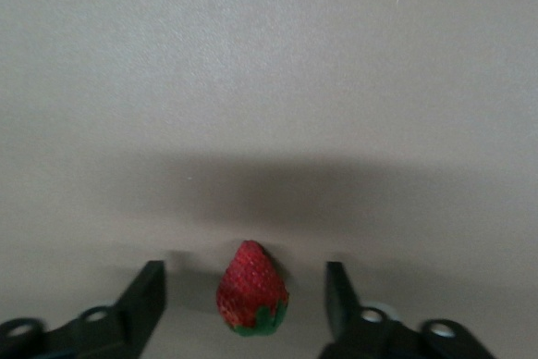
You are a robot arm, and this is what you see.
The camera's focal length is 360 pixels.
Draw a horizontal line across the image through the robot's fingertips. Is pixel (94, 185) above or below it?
Above.
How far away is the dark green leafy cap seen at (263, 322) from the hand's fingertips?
2.2 cm.
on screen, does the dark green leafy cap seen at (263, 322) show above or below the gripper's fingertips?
Below.
